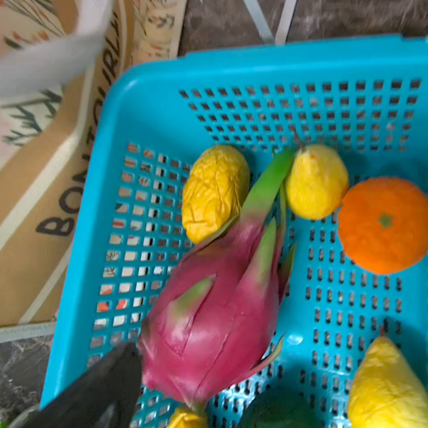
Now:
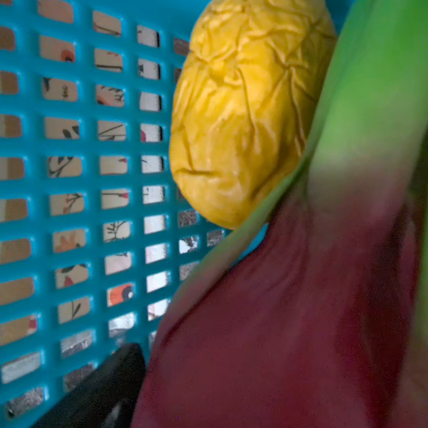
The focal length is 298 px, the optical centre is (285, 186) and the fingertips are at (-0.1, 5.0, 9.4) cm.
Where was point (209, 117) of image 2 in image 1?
[203, 199]
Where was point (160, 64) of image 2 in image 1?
[177, 174]
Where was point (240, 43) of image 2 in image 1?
[216, 174]
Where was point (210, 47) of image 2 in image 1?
[203, 174]
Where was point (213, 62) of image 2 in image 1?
[204, 180]
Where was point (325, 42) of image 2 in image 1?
[246, 174]
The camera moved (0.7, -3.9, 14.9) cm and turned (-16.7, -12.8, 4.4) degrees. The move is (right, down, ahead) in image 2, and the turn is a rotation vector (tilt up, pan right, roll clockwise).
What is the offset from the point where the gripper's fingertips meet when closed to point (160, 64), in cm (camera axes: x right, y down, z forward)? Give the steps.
In image 1: (177, 174)
Lens distortion: small
Without the rotation = (177, 174) rotated by (16.7, 12.8, -4.4) degrees = (241, 92)
Disparity in x = 241 − 160 = 81 px
Pixels from centre = 241 − 285 = -44 px
Depth = (focal length × move right − pixels from centre × move ahead) ÷ disparity = (298 × 0.7 − (-44) × 14.9) ÷ 81 = (208.6 − (-655.6)) ÷ 81 = 864.2 ÷ 81 = 10.7 cm
Right of the camera ≈ -4.5 cm
Down from the camera ≈ -4.1 cm
Offset = (right, down, depth) − fingertips = (-4.5, -4.1, 10.7) − (-0.1, 5.0, 9.4) = (-4.4, -9.1, 1.3) cm
If I closed now, would that point be between the fingertips? no
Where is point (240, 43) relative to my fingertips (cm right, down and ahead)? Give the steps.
In image 1: (216, 174)
Lens distortion: small, but non-square pixels can throw off triangulation
Estimated depth ≈ 8.4 cm
Right of the camera ≈ -1.3 cm
Down from the camera ≈ -3.8 cm
Offset = (right, down, depth) − fingertips = (-1.3, -3.8, 8.4) − (-0.1, 5.0, 9.4) = (-1.2, -8.8, -1.0) cm
If I closed now, would that point be between the fingertips? no
